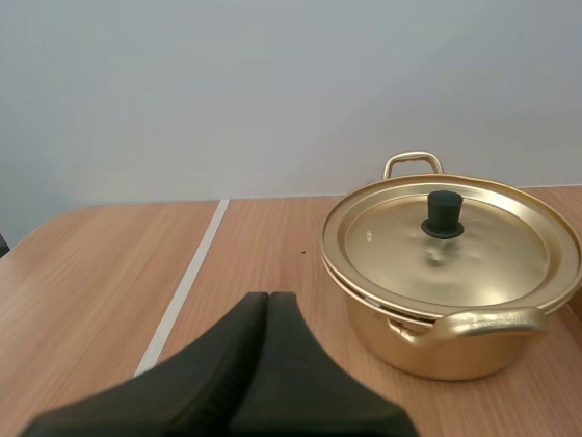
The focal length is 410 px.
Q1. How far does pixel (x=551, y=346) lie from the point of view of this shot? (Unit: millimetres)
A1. 268 millimetres.

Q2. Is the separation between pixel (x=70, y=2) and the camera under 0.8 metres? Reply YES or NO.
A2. YES.

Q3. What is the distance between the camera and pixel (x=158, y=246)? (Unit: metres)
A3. 0.430 metres.

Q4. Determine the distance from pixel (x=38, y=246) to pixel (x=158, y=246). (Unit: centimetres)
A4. 13.9 centimetres.

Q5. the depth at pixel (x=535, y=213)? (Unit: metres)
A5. 0.277 metres.

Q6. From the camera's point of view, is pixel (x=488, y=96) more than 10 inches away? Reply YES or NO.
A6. YES.

